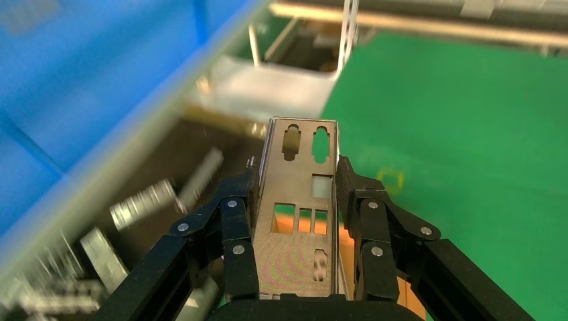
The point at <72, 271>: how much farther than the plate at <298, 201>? 298 mm
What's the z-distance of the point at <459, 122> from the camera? 514 mm
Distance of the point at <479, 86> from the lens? 566 mm
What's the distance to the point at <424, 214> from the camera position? 414 mm
